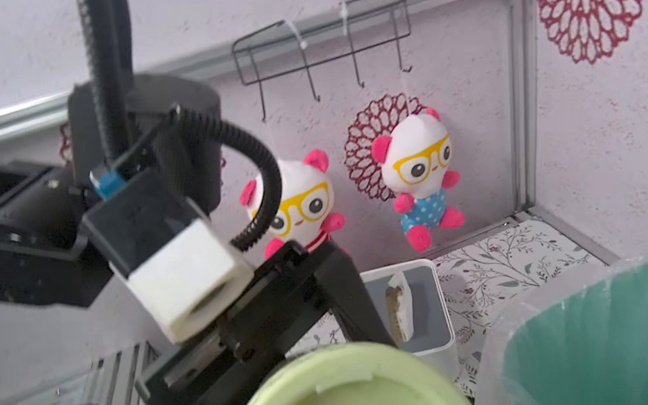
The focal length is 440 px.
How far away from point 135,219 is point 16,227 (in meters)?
0.112

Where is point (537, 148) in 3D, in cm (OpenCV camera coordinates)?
(38.7, -8.8, 77.7)

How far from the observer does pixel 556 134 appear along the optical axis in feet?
2.358

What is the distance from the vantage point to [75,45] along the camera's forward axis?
2.017ft

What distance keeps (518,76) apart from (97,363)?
840mm

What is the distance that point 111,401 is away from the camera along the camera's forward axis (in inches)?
26.71

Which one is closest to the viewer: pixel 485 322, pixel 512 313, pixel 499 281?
pixel 512 313

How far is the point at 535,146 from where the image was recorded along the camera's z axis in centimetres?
78.0

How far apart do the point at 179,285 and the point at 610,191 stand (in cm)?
67.9

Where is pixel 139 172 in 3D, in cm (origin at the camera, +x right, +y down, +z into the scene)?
(-6.2, -0.8, 16.4)

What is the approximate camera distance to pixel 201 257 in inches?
5.90

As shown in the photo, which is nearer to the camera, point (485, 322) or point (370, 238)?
point (485, 322)

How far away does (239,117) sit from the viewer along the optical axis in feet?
2.219

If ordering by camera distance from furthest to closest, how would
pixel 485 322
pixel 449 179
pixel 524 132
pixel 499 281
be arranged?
pixel 524 132 > pixel 449 179 > pixel 499 281 > pixel 485 322

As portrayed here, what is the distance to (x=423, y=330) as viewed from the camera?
0.534 meters

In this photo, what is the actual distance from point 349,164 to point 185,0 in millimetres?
304

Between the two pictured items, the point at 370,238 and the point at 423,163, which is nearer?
the point at 423,163

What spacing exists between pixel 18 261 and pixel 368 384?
20.1cm

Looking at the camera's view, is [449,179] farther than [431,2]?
Yes

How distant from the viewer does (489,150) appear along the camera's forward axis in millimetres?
791

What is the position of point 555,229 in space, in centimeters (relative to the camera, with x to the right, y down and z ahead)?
(40.1, 4.4, 72.2)

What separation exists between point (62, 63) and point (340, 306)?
557 millimetres

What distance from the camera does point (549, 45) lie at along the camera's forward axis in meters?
0.686
